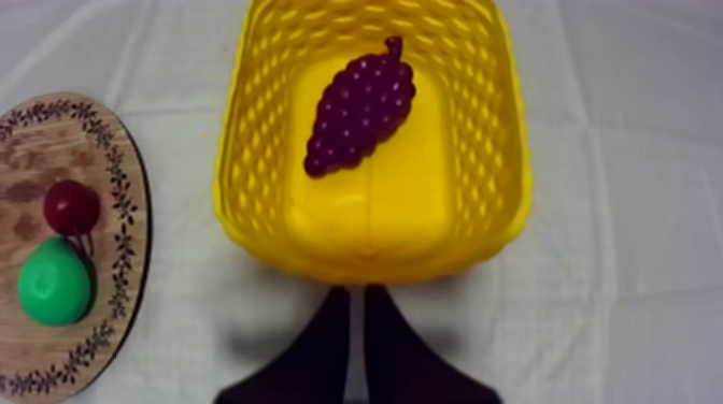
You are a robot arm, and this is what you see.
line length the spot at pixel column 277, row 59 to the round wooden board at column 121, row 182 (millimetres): 167
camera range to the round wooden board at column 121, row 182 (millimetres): 308
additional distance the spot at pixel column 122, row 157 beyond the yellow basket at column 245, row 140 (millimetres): 58
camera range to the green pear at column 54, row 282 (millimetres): 240
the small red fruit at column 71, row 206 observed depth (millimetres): 272
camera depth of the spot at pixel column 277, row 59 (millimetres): 301
